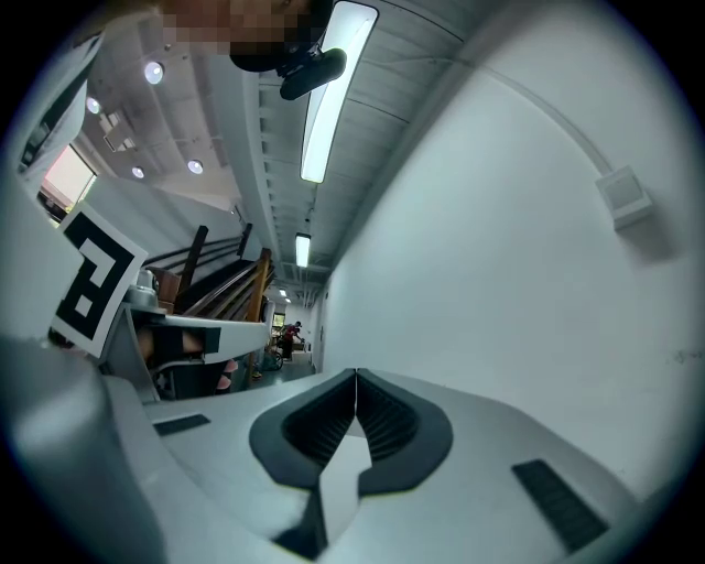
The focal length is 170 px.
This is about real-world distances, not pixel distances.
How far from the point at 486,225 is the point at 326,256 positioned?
11.295 feet

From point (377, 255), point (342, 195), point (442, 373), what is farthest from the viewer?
point (342, 195)

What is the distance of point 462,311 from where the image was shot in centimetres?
45.9

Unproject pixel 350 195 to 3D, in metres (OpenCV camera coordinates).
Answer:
(-0.054, -1.075, 1.875)

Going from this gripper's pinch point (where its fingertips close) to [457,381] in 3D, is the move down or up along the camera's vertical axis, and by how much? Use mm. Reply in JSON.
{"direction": "down", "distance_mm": 241}

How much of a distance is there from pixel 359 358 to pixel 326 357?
1.572 meters

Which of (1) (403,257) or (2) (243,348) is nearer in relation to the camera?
(2) (243,348)

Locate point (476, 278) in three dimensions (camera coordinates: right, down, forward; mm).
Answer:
(358, -17, 427)

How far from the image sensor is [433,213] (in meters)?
0.658

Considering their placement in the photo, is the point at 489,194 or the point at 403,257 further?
the point at 403,257

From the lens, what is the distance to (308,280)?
4102mm

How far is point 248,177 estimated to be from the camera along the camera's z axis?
1.311 meters

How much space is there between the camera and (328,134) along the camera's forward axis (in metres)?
0.856

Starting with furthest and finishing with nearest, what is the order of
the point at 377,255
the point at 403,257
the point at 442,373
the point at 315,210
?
the point at 315,210 > the point at 377,255 > the point at 403,257 > the point at 442,373

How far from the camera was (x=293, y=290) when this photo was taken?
4.184 m

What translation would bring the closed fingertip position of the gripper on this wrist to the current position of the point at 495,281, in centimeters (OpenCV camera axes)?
(38.0, -6.0, 26.0)

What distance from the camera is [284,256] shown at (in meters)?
3.654

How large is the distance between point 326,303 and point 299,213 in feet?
6.510

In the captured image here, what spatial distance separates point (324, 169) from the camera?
1.133 metres

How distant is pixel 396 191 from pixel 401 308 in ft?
2.709

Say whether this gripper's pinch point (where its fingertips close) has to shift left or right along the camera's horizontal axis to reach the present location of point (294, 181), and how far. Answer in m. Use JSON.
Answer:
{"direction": "left", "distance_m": 0.693}

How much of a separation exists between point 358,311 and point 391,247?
0.667 meters

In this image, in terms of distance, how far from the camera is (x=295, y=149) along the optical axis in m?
1.280

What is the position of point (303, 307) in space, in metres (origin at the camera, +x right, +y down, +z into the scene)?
(-1.515, 0.704, 4.704)

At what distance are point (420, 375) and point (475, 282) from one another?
39.8 cm

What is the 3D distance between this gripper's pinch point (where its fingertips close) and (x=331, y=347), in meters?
2.447

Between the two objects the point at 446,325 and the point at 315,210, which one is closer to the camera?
the point at 446,325
